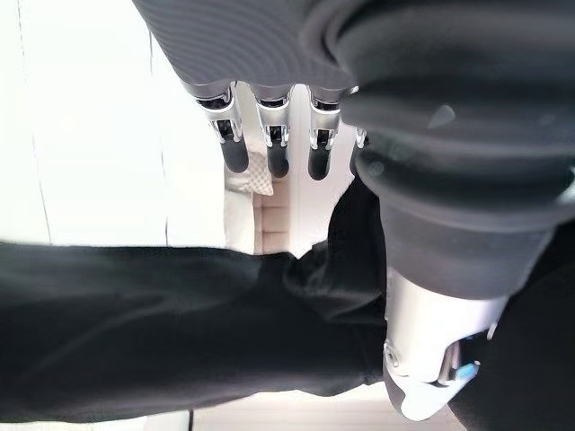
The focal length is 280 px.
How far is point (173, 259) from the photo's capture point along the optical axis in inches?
6.34

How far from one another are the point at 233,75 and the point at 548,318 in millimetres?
187

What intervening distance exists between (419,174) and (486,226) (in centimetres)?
1.7

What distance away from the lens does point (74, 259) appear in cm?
16.5

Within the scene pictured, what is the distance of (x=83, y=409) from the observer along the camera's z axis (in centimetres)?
13.5

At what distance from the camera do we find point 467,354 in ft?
0.290

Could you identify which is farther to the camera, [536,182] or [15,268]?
[15,268]

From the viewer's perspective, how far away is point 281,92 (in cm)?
13.6

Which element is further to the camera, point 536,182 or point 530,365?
point 530,365

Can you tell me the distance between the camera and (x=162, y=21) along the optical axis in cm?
6.8

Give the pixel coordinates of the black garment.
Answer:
[163, 331]

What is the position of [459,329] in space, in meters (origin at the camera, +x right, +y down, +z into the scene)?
(0.049, 0.029, 0.083)

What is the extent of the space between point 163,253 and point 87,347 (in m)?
0.057

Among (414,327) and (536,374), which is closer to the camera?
(414,327)

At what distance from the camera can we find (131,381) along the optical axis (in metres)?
0.136

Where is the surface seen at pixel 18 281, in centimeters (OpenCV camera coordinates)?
(-15.1, 2.7, 15.3)

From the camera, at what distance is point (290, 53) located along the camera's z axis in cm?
7.1

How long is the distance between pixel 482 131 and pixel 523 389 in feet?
0.536
